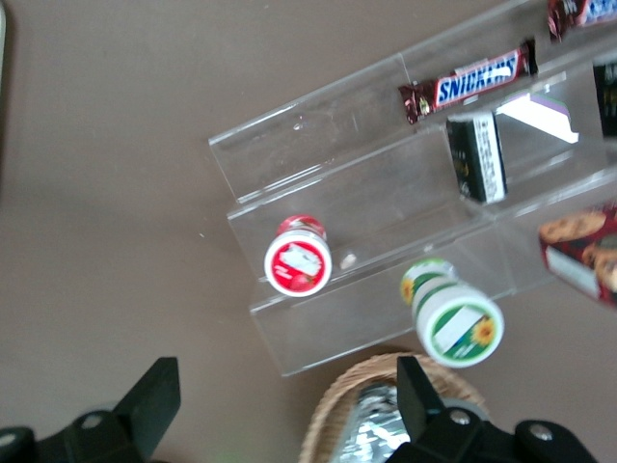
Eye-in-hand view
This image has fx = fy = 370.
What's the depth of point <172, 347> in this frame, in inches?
20.5 in

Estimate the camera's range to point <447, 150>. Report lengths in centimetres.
36.7 cm

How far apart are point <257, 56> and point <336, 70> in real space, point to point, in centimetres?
9.2 cm

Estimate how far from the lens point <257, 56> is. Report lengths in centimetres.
42.2 cm

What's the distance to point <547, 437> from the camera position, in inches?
3.4 in

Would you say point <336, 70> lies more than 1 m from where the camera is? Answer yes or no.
no

